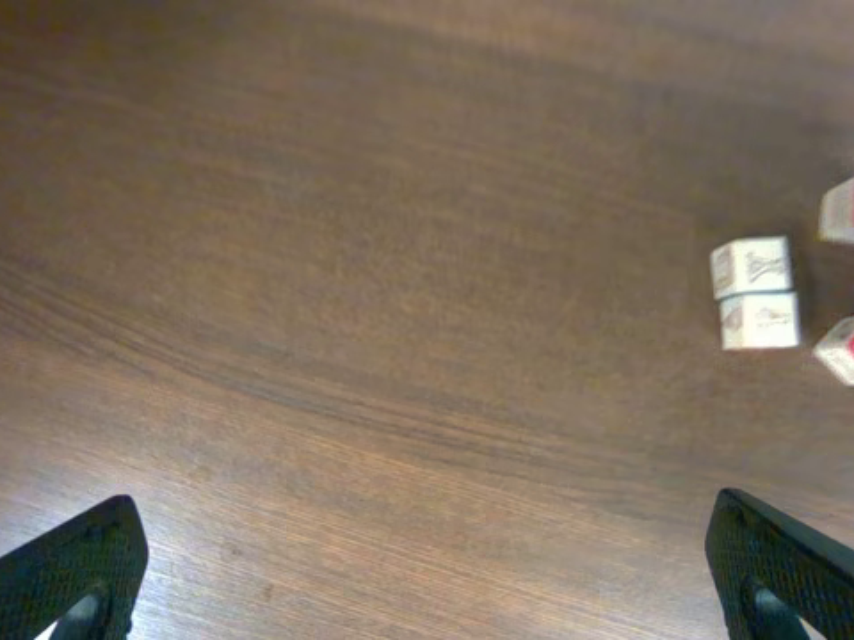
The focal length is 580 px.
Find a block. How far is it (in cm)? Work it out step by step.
Location: (758, 313)
Edges: (758, 293), (760, 346)
Size in the image = √((760 − 758)² + (346 − 293)²) = 53 px
True size ≈ 3.0 cm
Distance from the camera = focal length × true size ÷ size in the image = 580 × 3.0 ÷ 53 = 32.8 cm
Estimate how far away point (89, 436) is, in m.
0.373
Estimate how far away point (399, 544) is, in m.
0.355
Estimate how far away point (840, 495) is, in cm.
34.2
